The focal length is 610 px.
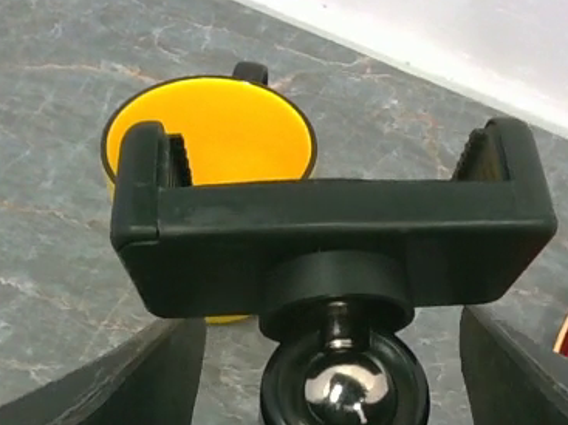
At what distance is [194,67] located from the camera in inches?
16.86

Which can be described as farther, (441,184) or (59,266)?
(59,266)

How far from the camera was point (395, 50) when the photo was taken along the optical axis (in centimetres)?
46.1

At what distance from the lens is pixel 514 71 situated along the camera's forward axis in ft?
1.41

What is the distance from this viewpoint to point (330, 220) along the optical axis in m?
0.09

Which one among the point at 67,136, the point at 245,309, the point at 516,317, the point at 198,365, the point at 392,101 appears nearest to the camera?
the point at 245,309

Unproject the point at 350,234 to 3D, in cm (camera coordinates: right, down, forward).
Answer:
(1.0, 0.3, 9.4)

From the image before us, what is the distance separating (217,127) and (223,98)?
0.01 meters

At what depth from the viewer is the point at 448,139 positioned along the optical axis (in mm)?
393

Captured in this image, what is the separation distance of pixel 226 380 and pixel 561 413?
215 millimetres

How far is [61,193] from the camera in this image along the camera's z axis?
0.35m

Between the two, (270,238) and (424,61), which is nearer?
(270,238)

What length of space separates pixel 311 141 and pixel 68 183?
162 millimetres

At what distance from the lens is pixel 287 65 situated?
0.44m

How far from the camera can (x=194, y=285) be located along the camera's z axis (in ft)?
0.34

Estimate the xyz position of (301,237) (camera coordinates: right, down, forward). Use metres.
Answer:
(0.003, 0.004, 0.094)

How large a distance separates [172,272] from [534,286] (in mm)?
270

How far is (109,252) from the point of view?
0.32 meters

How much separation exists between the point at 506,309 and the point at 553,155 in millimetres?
136

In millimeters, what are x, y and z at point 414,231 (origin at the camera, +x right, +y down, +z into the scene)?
(20, 3, 94)

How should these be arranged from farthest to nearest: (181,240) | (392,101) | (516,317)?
(392,101) → (516,317) → (181,240)

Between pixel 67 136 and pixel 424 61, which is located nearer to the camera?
pixel 67 136

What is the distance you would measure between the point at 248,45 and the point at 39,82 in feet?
0.47
